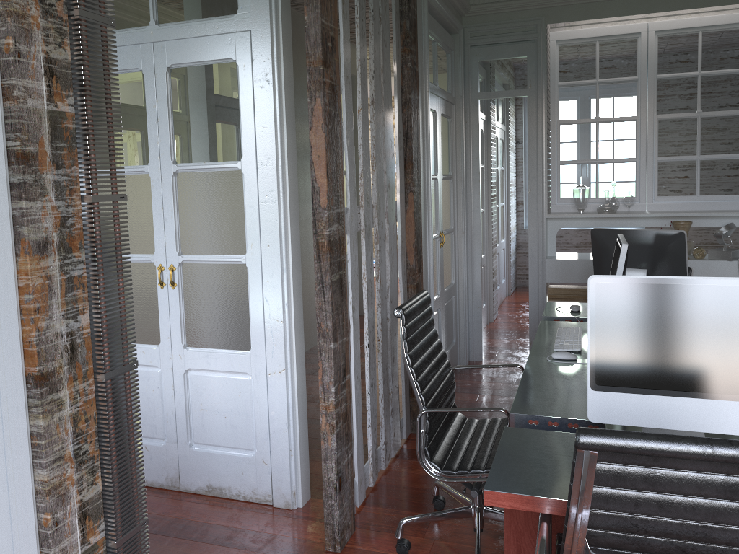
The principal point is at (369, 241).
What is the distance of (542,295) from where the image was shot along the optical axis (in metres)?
5.05

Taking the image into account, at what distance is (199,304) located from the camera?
305cm

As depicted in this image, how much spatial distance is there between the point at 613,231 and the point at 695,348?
5.65 feet

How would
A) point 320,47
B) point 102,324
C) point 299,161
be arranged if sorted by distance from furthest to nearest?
point 299,161 → point 320,47 → point 102,324

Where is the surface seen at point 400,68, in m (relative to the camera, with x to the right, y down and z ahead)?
(0.17, -0.96, 3.57)

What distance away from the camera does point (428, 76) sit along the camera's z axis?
3911 millimetres

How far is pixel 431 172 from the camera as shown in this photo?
436 cm

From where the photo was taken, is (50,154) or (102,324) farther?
(102,324)

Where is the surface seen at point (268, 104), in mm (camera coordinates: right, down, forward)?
(-444, -601, 2800)

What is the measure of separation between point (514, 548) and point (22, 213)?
167 centimetres

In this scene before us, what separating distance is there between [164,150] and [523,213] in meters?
6.51

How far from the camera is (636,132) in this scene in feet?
16.6

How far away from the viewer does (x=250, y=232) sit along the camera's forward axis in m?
2.90

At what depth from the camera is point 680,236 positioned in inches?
124

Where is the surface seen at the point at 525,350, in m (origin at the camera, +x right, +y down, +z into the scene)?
(1.36, 0.95, 5.58)

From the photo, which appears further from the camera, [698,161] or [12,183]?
[698,161]

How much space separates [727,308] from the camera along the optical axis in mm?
1719

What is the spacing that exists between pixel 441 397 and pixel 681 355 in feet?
3.48

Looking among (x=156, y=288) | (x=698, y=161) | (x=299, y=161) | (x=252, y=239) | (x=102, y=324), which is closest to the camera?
(x=102, y=324)

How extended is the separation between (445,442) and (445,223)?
2.41 metres

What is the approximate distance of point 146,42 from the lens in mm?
2976

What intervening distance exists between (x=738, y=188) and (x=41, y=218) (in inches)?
197
